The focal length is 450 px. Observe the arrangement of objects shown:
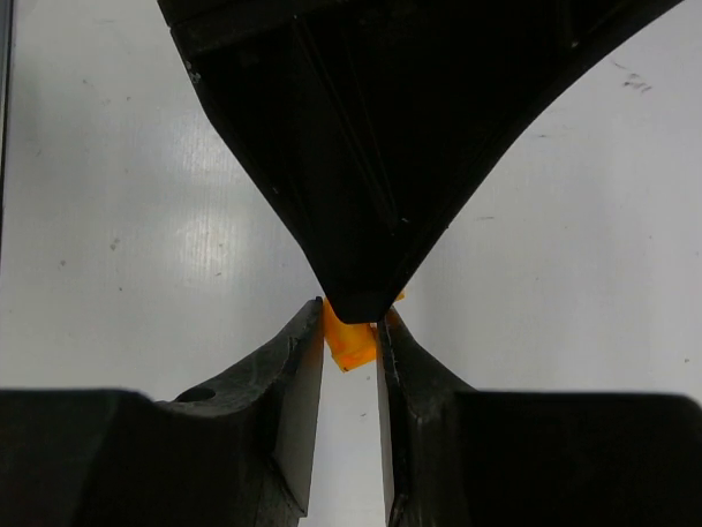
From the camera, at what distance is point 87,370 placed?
1.137 ft

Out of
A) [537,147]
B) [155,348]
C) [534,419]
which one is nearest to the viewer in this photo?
[534,419]

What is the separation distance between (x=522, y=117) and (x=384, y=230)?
3.9 centimetres

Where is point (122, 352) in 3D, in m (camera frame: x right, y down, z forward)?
(-0.173, 0.067, 0.349)

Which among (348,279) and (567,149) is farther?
(567,149)

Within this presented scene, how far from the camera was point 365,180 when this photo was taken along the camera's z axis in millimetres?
96

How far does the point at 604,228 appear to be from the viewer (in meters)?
0.37

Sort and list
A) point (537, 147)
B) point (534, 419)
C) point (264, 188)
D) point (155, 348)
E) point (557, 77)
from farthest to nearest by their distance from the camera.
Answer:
point (537, 147) > point (155, 348) > point (264, 188) > point (557, 77) > point (534, 419)

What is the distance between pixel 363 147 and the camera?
0.09 metres

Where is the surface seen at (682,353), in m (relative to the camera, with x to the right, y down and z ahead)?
(0.280, 0.076, 0.369)

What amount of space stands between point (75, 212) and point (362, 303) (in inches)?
12.65

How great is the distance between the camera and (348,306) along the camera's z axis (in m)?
0.12

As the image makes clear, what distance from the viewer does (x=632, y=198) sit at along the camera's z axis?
378mm

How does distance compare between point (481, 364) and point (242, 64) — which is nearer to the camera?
point (242, 64)

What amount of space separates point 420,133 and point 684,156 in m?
0.41

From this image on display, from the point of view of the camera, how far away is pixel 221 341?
0.35 meters

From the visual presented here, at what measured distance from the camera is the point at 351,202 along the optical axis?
0.10m

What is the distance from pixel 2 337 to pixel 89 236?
0.10m

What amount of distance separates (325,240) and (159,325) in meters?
0.28

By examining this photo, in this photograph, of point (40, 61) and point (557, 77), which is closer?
point (557, 77)

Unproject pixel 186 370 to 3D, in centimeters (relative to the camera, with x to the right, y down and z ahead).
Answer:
(-12.6, 8.2, 35.0)

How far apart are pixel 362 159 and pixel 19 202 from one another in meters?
0.37

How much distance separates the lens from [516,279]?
36.7cm
